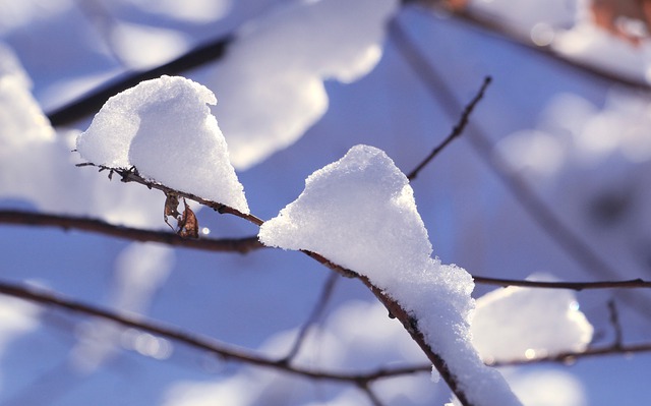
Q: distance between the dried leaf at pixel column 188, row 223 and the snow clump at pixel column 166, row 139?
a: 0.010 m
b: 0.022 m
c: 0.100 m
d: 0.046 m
d

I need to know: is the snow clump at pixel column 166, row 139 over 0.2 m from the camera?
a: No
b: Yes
b

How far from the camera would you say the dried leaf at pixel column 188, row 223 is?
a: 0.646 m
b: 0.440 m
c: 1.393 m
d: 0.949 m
b

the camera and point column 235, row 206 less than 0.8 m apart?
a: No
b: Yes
b

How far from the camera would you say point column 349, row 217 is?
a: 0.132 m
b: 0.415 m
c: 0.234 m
b

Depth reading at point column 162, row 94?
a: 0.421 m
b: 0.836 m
a

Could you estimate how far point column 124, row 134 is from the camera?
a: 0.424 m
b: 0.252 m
a

